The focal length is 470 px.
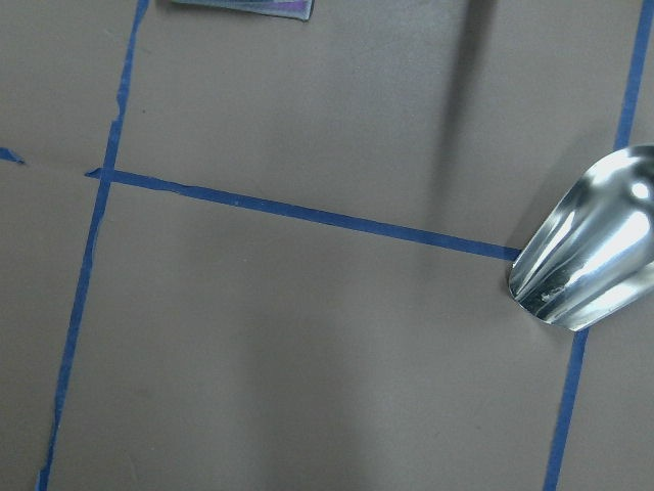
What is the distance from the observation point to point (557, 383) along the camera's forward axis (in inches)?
14.50

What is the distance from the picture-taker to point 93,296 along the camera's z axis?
39.7 centimetres

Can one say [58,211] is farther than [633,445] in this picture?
Yes

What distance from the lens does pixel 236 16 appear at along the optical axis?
39.0cm

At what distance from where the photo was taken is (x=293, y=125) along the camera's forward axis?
386 mm

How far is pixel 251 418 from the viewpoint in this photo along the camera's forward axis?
38.5 centimetres

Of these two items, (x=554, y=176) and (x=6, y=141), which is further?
(x=6, y=141)

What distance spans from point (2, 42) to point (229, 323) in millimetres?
312

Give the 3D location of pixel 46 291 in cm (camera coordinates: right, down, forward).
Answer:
(-23.9, 4.0, 39.9)

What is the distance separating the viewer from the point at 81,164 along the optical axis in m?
0.398

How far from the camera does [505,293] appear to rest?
0.372m

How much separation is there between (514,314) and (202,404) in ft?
0.857

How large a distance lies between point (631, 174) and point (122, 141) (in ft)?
1.298

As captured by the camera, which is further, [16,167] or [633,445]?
[16,167]

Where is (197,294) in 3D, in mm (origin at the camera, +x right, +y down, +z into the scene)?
(-108, 41, 390)

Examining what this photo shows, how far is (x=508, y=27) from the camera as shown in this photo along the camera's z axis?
0.374 m

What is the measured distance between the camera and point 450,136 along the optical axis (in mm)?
376

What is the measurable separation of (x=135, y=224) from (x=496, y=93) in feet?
1.024

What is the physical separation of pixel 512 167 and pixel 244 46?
238mm

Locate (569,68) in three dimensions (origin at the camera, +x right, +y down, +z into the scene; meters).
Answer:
(0.189, -0.138, 0.370)

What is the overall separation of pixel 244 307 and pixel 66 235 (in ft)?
0.537
